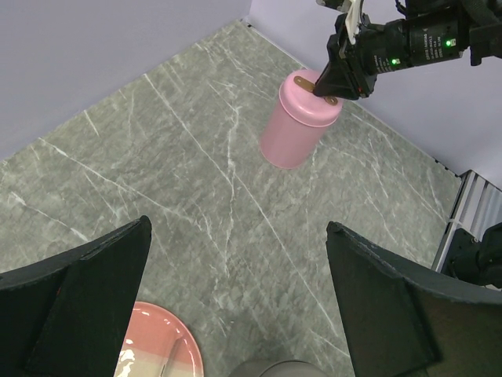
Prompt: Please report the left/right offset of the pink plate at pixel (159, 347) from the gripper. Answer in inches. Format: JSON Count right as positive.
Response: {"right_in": -4.7}

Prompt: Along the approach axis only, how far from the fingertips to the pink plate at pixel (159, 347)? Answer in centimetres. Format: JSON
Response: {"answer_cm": 1.7}

